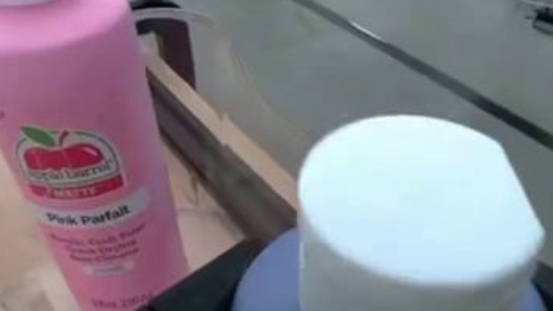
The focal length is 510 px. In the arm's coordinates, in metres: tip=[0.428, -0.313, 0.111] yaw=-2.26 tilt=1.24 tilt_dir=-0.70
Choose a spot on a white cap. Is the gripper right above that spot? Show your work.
White cap: pixel (416, 245)
Spot straight below the gripper: below the image
Error right in the image ≈ -0.003 m
Error up in the image ≈ -0.037 m (measured in the arm's xy plane; from this camera angle, the point appears above the landing spot)
Image right, in the arm's axes = (cos(yaw), sin(yaw)) = (cos(-2.26), sin(-2.26)) = (-0.636, -0.772)
Image up, in the arm's axes = (-sin(yaw), cos(yaw)) = (0.772, -0.636)
Move = error right × image right + error up × image up = -0.003 × (-0.636, -0.772) + (-0.037) × (0.772, -0.636) = (-0.027, 0.026) m
New position = tip + move = (0.428, -0.313) + (-0.027, 0.026) = (0.401, -0.287) m
Distance to move = √((-0.027)² + 0.026²) = 0.037 m
Lined up (within 0.02 m)? 0.037 ≥ 0.02, so no
